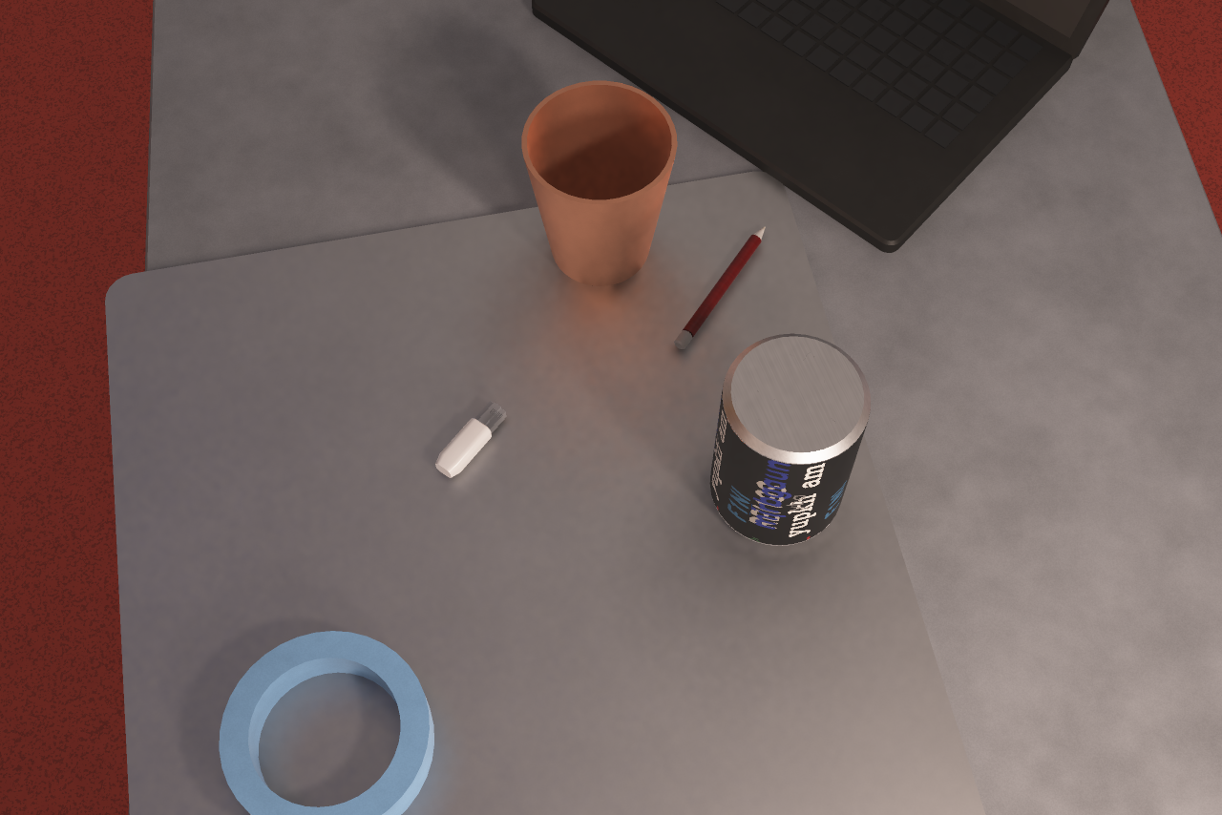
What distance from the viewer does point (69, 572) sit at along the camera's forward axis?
1644 millimetres

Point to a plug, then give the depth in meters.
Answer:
(470,440), 0.828 meters

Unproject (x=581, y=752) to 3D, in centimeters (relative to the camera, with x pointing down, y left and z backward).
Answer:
(17.7, 1.5, -75.6)

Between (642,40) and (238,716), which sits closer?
(238,716)

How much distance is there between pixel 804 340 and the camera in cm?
74.5

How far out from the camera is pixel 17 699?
1.575m

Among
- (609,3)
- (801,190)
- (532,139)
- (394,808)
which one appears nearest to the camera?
(394,808)

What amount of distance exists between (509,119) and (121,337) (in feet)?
0.916

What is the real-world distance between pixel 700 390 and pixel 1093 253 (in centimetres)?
26.4

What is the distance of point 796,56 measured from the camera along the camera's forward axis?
965mm

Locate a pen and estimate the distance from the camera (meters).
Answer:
(719, 290), 0.881 meters

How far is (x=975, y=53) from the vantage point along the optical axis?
0.965m

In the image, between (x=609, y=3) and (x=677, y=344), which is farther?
(x=609, y=3)

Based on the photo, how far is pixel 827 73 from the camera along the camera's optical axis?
95.8cm

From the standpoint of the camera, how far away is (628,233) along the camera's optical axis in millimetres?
835

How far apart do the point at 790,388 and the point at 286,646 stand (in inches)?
11.40

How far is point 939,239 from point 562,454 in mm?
275

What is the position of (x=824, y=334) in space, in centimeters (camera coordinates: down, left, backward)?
(-4.3, -12.7, -87.5)

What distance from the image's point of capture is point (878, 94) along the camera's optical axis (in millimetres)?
948
